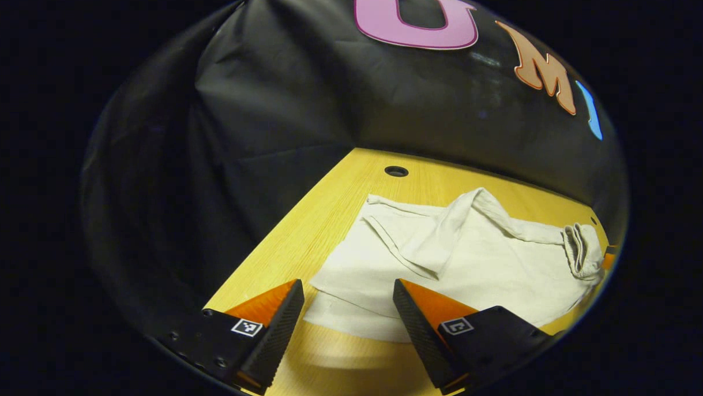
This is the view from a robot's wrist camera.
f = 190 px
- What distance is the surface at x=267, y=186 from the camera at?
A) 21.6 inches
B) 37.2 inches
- A
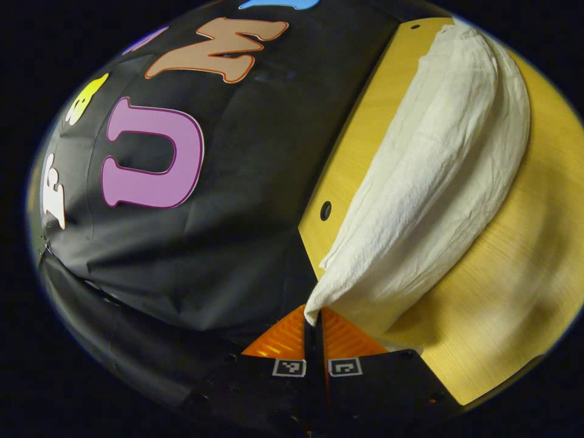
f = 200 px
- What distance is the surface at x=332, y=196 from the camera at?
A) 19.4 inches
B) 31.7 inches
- A
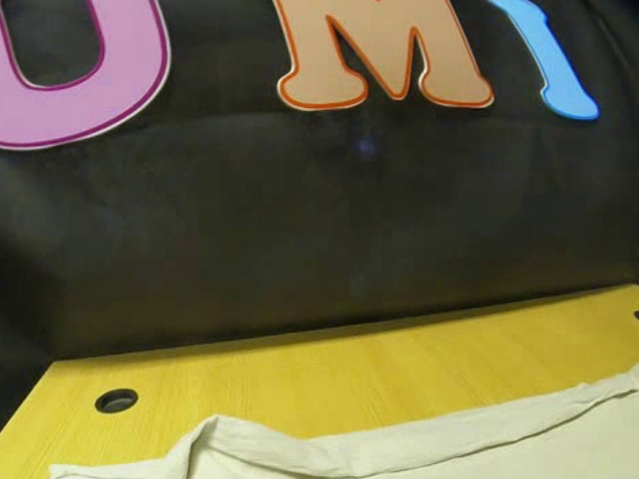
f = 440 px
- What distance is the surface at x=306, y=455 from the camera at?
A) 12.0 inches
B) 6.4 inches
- A
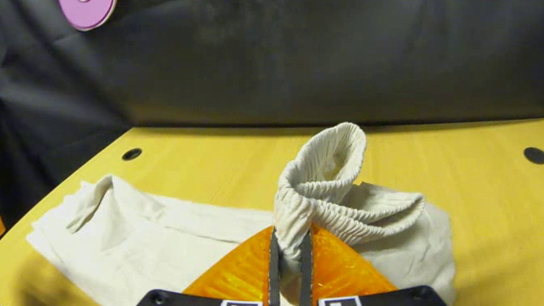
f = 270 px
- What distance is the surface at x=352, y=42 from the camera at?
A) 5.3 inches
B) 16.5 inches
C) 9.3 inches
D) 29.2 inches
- B
